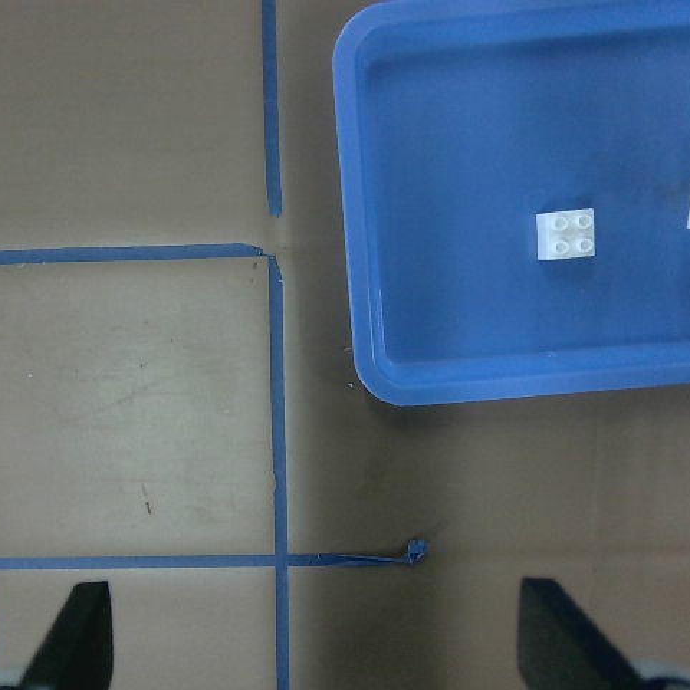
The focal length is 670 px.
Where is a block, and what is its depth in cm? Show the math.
Location: (565, 230)
Opposite edges: (538, 236), (594, 233)
Apparent size = √((594 − 538)² + (236 − 233)²) = 56 px
True size ≈ 3.7 cm
Distance from the camera = focal length × true size ÷ apparent size = 670 × 3.7 ÷ 56 = 44.3 cm
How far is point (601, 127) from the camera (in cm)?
45.7
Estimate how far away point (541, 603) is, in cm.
13.4
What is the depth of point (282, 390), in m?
0.494
